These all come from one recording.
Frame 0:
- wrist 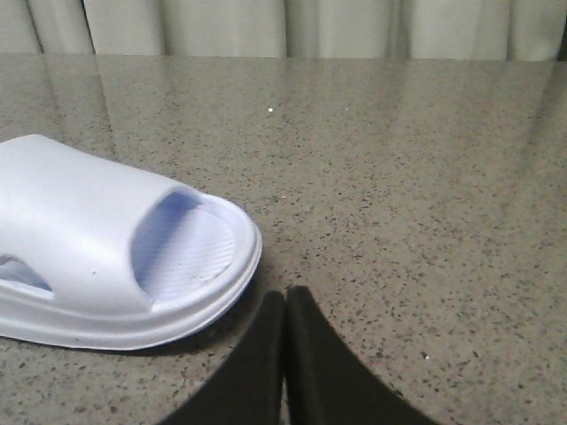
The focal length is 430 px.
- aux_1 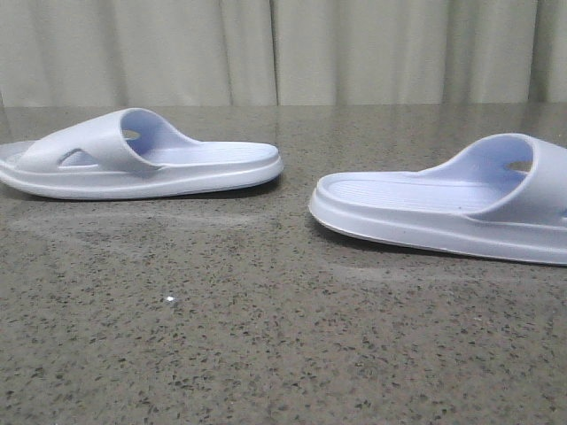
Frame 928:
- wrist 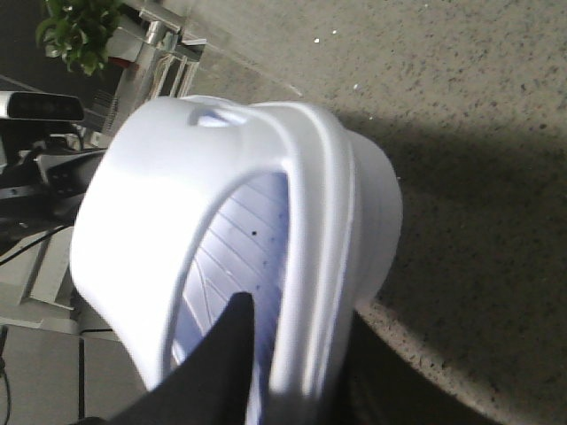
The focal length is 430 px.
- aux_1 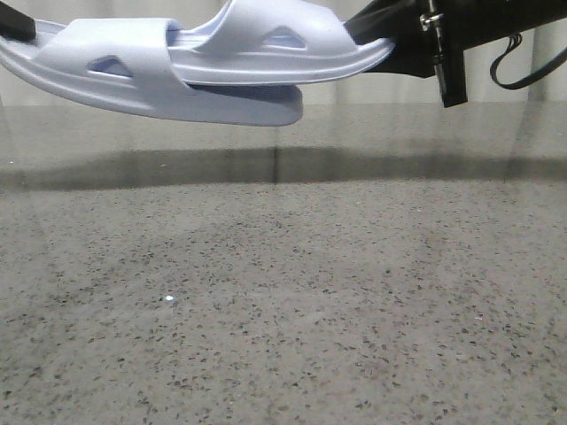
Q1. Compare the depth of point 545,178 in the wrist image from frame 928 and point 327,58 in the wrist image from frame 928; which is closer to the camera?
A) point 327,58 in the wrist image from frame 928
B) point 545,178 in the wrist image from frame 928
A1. B

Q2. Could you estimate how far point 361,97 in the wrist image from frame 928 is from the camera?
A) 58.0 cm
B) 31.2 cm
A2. B

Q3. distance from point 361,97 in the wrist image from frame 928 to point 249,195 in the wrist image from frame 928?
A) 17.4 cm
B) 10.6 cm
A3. A

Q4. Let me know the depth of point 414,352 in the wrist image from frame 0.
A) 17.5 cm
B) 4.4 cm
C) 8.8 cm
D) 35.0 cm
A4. A

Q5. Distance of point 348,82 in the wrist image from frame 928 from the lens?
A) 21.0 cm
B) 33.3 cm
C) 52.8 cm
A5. B

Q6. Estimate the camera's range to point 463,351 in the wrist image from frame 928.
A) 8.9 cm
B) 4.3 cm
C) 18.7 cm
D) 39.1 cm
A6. C

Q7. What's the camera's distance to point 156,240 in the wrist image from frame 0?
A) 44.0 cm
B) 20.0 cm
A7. B

